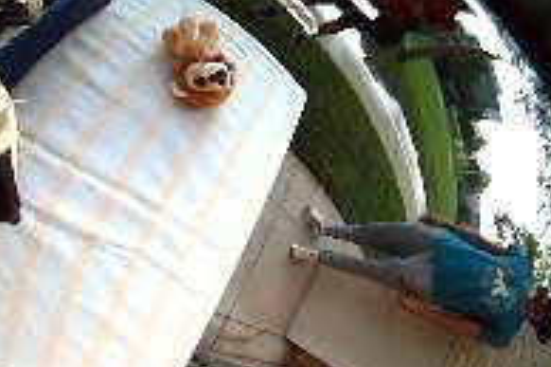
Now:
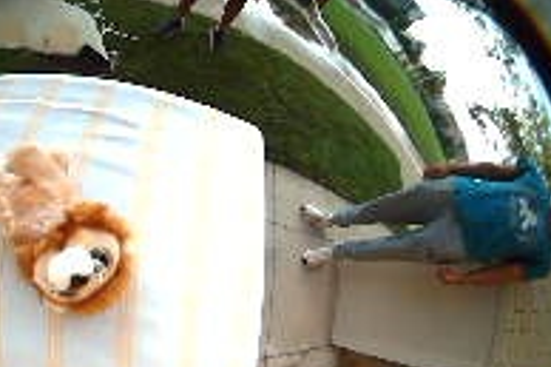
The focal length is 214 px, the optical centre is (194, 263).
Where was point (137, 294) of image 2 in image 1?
[216, 120]
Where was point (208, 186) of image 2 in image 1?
[269, 99]
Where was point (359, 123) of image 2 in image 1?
[386, 171]
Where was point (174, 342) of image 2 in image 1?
[223, 158]
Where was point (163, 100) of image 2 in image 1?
[262, 49]
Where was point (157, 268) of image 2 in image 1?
[231, 116]
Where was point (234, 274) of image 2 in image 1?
[266, 148]
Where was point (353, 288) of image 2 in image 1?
[324, 292]
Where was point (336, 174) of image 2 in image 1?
[347, 198]
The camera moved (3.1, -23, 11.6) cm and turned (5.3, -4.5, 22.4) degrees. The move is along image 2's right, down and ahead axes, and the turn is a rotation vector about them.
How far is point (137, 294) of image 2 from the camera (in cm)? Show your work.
Same point in image 1: (216, 120)
Lens distortion: too large to triangulate
Depth by eye ≈ 20.1 cm
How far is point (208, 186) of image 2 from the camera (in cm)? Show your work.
Same point in image 1: (269, 99)
Lens distortion: too large to triangulate
Depth by eye ≈ 23.7 cm
